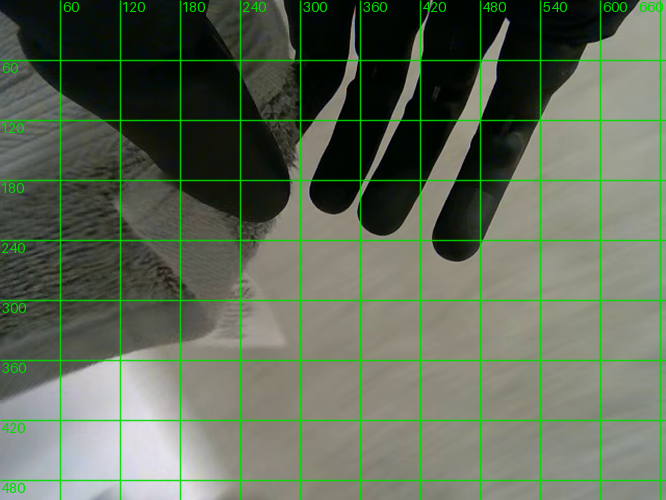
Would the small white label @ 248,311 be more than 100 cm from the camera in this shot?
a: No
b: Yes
a: No
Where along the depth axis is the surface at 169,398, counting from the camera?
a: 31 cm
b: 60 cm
b: 60 cm
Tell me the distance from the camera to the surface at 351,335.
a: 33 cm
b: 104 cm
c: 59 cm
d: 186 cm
c: 59 cm
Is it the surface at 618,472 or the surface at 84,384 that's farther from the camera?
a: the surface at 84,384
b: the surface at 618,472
b: the surface at 618,472
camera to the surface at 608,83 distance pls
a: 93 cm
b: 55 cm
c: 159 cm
b: 55 cm
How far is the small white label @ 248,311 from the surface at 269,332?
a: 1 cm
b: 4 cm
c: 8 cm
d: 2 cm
b: 4 cm
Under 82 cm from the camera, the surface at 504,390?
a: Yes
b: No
a: Yes
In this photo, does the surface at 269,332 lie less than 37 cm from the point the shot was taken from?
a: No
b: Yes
a: No
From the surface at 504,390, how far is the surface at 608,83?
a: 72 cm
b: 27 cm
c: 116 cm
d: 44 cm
d: 44 cm
